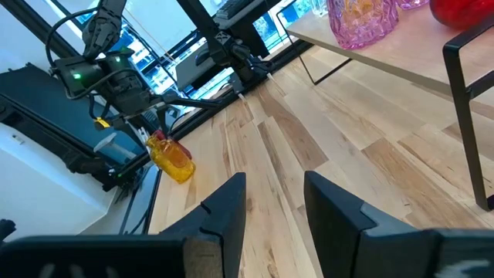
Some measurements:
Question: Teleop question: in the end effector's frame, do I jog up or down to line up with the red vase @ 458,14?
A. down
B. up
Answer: B.

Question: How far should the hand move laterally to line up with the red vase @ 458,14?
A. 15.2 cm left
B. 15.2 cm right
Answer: B.

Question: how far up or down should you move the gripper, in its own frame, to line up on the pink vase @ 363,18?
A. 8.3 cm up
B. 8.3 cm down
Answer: A.

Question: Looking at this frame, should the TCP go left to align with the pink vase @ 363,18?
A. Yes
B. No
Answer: B.

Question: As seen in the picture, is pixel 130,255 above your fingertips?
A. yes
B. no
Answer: B.

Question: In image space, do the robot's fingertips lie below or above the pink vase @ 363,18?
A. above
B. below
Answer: B.

